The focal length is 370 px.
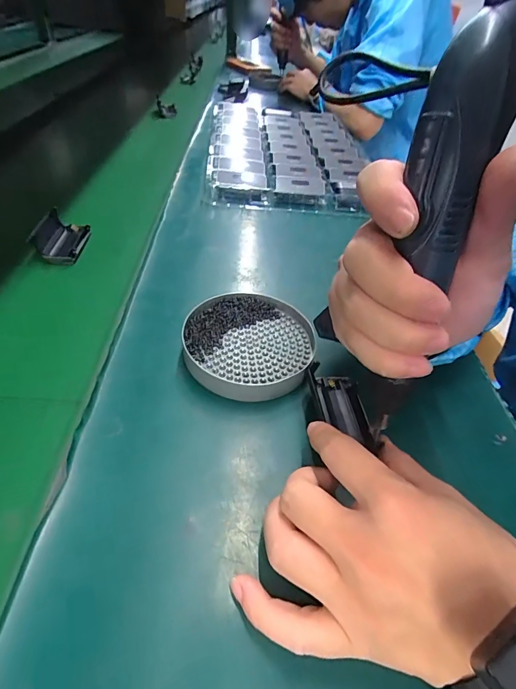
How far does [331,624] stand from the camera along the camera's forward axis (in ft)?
0.59

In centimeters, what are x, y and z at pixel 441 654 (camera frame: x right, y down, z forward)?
(8.0, 13.4, 16.2)

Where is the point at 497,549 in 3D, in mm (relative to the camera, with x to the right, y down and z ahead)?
(108, 93, 170)

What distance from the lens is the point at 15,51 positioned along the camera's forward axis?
115.0 cm

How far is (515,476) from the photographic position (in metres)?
0.28

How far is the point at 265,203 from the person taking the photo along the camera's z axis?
21.86 inches

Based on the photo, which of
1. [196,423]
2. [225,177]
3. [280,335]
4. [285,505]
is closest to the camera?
[285,505]

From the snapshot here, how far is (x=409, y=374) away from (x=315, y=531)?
0.10m

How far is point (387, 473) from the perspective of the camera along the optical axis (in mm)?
188

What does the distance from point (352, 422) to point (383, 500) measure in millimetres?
111

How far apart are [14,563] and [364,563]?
0.19 metres

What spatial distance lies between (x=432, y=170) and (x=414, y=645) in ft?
0.69

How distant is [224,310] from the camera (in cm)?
35.0

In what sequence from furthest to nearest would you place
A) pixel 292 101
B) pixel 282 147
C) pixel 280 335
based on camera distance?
pixel 292 101 > pixel 282 147 > pixel 280 335

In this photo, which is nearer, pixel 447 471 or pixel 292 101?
pixel 447 471

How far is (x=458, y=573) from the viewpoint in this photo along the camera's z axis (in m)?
0.16

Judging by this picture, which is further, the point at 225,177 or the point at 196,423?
the point at 225,177

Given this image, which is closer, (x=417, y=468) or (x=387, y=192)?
(x=387, y=192)

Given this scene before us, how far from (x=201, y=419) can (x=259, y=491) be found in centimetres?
7.1

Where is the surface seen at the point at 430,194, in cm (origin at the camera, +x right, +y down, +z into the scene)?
(7.8, -6.8, 17.0)

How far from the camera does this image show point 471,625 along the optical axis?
16.0 cm

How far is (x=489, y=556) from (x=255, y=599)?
0.11 metres

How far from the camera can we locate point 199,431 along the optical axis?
0.904 ft
